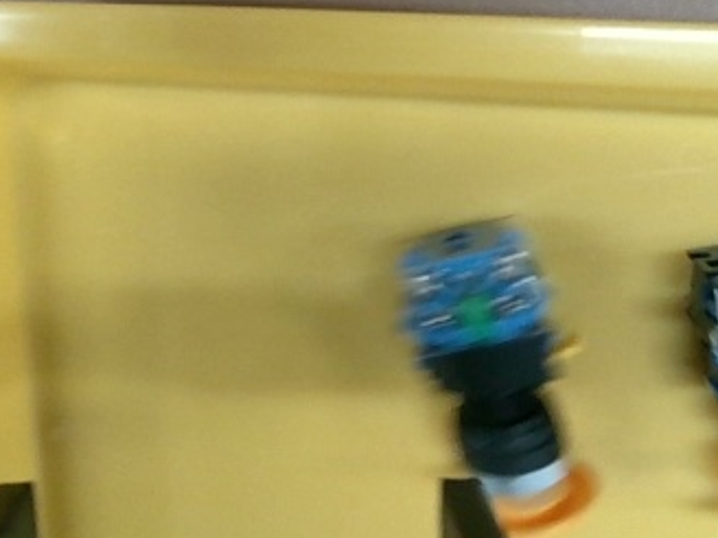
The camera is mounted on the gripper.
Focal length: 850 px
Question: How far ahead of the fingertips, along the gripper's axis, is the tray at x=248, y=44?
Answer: 5.1cm

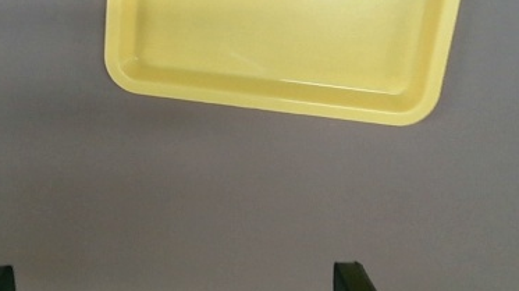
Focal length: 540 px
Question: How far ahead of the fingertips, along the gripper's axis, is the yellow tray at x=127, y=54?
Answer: 40.1cm

